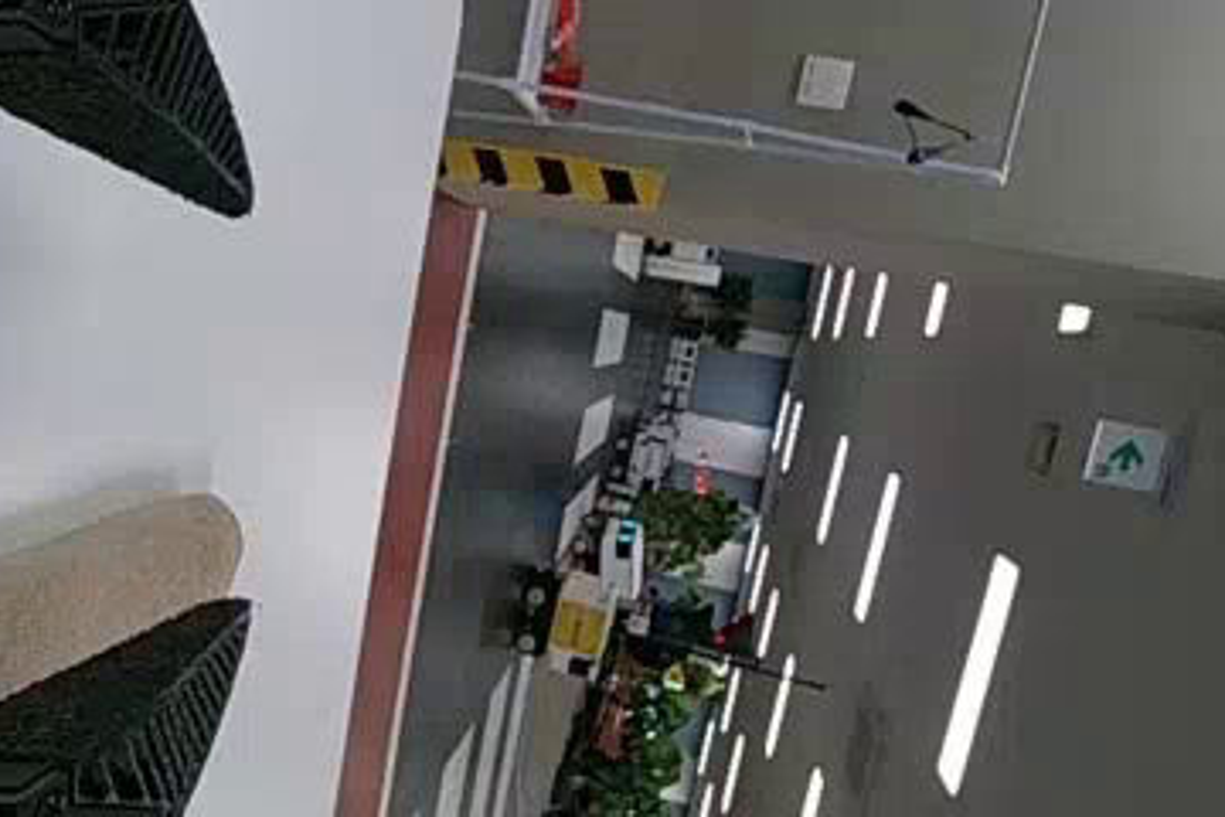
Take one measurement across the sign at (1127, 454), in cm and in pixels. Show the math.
Real size: about 21.8 cm
Edges: (1121, 488), (1133, 428)
Apparent size = sqrt((1133 - 1121)^2 + (488 - 428)^2) = 61 px
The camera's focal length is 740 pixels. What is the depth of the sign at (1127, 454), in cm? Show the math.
Depth = focal length * real size / apparent size = 740 * 21.8 / 61 = 264.5 cm
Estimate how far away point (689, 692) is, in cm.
1198.8
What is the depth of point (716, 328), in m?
13.302
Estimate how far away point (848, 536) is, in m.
7.154
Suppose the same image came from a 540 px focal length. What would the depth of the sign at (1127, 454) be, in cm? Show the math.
Depth = focal length * real size / apparent size = 540 * 21.8 / 61 = 193.0 cm
